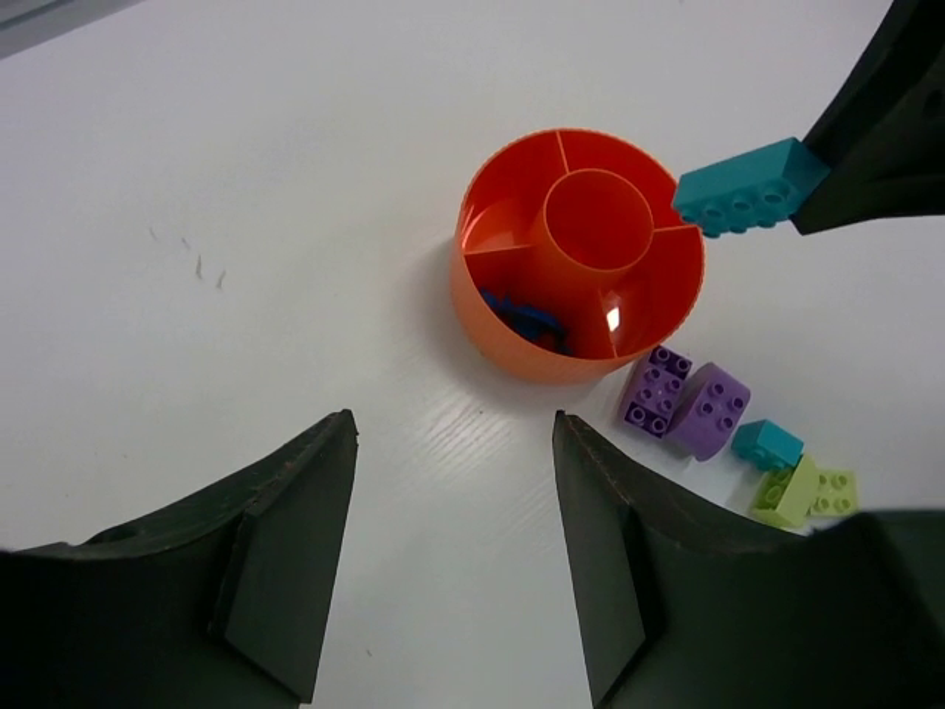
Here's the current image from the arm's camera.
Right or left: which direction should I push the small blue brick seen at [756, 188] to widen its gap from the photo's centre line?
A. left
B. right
B.
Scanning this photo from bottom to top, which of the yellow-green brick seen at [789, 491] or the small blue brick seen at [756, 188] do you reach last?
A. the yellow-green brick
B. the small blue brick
B.
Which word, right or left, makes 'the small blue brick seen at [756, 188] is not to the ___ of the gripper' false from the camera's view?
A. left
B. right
B.
